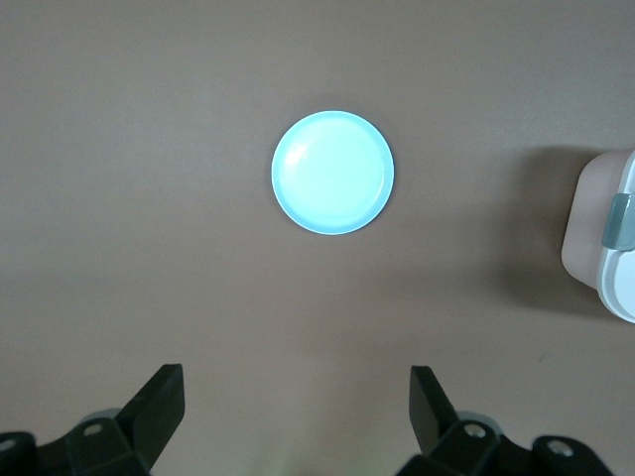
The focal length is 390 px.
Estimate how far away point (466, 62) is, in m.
0.564
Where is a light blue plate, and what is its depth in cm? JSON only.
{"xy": [331, 168], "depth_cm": 59.4}
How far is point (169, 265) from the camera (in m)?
0.640
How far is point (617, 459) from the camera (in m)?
0.655
